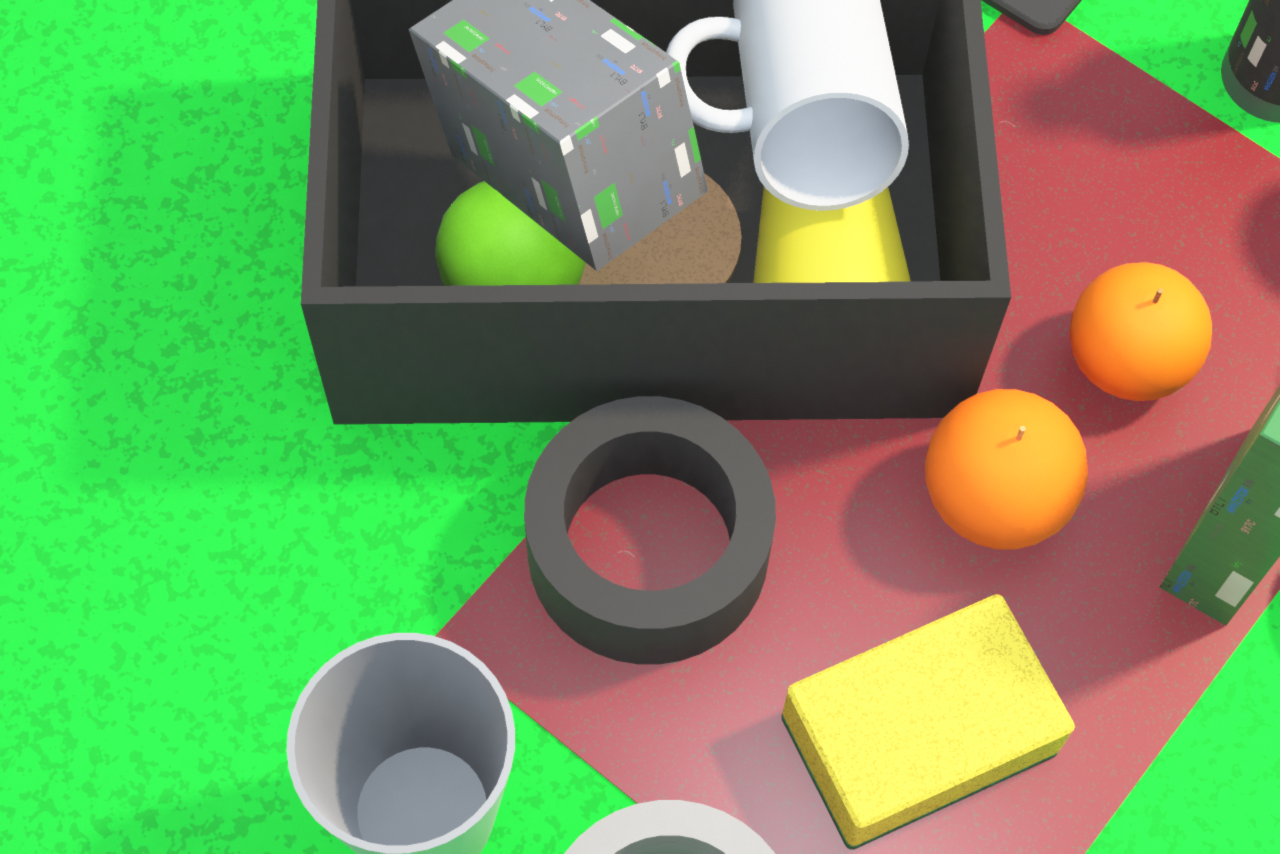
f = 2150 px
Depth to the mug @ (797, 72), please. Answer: about 93.1cm
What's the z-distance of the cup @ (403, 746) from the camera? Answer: about 94.0cm
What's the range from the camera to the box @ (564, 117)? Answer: about 89.3cm
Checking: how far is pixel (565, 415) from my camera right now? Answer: about 100.9cm
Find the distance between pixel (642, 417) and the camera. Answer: about 96.4cm
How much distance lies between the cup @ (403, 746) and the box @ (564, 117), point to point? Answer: about 28.2cm
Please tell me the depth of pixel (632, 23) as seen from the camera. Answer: about 105.2cm
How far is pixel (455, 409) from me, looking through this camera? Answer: about 100.1cm
